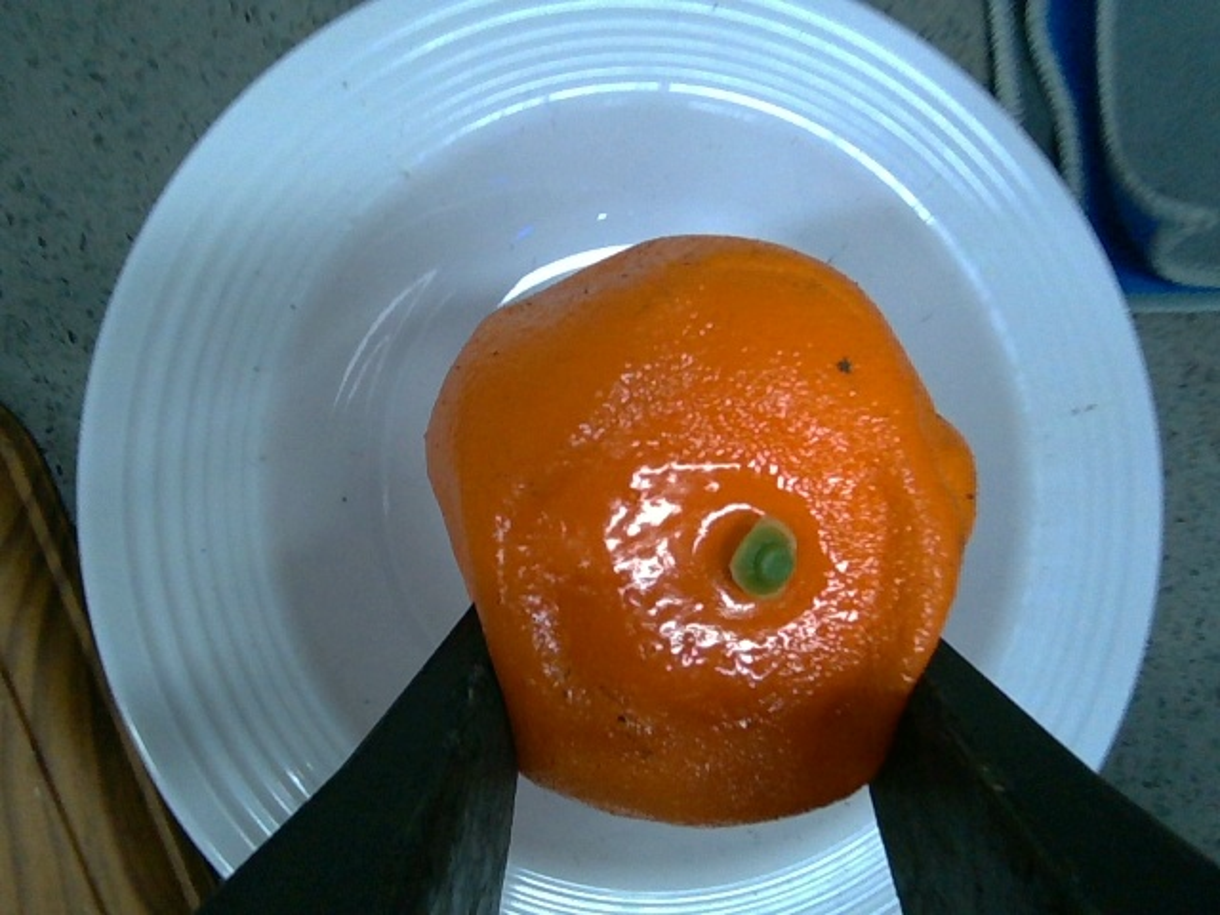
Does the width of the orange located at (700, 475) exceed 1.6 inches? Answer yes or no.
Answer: Yes
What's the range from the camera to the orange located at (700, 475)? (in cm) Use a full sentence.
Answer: The orange located at (700, 475) has a depth from the camera of 7.5 centimetres.
